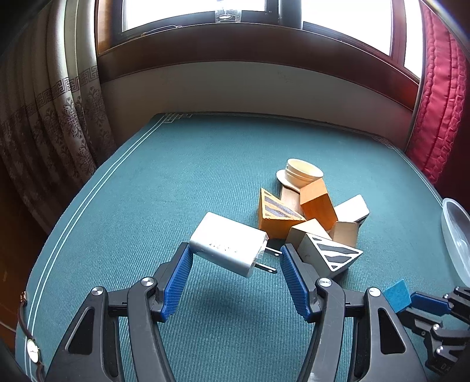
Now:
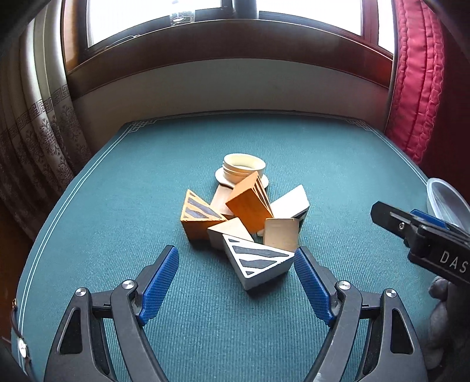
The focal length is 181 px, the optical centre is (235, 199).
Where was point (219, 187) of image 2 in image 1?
[283, 188]
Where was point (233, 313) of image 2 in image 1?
hidden
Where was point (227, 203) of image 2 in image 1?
[302, 205]
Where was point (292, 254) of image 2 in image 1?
[360, 252]
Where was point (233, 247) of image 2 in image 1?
[318, 244]
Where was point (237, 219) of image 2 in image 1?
[315, 220]
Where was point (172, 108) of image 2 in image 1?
[208, 105]
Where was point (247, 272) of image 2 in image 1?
[332, 266]
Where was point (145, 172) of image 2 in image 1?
[193, 165]
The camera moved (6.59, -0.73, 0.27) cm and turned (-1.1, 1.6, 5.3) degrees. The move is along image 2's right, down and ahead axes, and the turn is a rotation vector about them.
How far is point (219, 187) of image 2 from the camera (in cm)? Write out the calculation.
Same point in image 1: (283, 188)
Lens distortion: small
Without the rotation = (283, 188) rotated by (1.1, -1.6, -5.3) degrees = (276, 180)
Disparity in x = 276 − 219 = 57 px
Pixels from centre = 276 − 235 = 41 px
Depth = (focal length × move right − pixels from centre × move ahead) ÷ disparity = (181 × 6.59 − 41 × 0.27) ÷ 57 = (1192.79 − 11.07) ÷ 57 = 1181.72 ÷ 57 = 20.7 cm
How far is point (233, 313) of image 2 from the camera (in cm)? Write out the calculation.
Same point in image 1: hidden, so can't triangulate
Depth ≈ 11.9 cm
